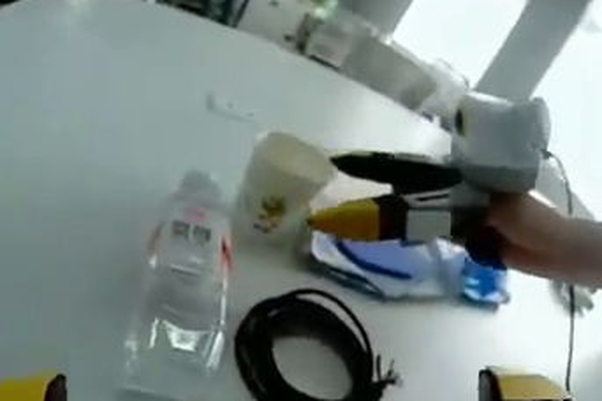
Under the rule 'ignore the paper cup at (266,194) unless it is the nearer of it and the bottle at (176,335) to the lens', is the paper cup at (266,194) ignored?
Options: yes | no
yes
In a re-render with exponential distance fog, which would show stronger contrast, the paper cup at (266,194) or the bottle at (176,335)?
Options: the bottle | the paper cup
the bottle
